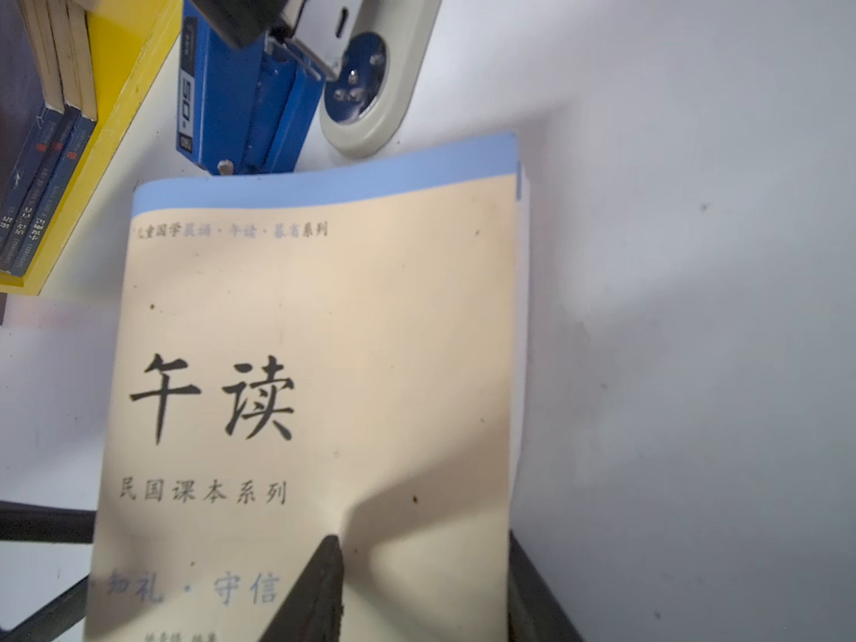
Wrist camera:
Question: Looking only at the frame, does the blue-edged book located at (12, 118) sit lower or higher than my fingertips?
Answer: The blue-edged book located at (12, 118) is higher in the frame.

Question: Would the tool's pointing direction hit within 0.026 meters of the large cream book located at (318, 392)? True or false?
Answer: false

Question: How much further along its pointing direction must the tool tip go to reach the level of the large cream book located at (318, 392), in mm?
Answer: About 20 millimeters along the axis.

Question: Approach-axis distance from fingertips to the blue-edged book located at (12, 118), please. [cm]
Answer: 26.5 centimeters forward.

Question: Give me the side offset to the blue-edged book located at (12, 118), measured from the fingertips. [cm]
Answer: It's 30.7 centimeters to the left.

